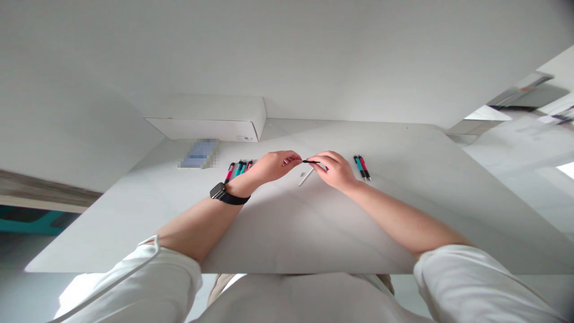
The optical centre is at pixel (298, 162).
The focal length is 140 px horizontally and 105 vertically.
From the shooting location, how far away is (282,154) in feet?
1.06

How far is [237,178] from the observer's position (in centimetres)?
29.5

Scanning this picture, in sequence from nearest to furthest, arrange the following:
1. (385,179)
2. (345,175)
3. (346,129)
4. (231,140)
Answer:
1. (345,175)
2. (385,179)
3. (231,140)
4. (346,129)

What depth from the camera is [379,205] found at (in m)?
0.31

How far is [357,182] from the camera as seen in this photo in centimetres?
33.3

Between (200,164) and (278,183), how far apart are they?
0.890 feet

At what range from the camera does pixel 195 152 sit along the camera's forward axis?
0.49m

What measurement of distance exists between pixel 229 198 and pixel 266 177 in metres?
0.09

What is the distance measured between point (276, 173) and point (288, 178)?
0.425ft

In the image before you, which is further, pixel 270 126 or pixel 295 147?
pixel 270 126

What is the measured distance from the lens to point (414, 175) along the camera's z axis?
0.45 meters

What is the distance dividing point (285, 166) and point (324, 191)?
160 mm

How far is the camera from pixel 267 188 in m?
0.42

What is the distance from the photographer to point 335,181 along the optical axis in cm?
33.5

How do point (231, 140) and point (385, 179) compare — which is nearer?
point (385, 179)

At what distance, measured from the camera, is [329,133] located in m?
0.60

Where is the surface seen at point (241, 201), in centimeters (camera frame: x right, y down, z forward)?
(-12.0, 11.0, 29.5)

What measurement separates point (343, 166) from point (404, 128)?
1.871 ft

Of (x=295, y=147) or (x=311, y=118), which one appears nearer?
(x=295, y=147)

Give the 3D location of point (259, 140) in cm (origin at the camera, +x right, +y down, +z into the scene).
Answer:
(-15.5, -11.9, 57.0)

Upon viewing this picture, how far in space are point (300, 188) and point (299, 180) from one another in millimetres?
36

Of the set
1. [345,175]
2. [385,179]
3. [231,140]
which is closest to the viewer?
[345,175]

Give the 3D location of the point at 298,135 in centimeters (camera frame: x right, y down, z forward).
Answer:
(0.3, -15.1, 59.3)
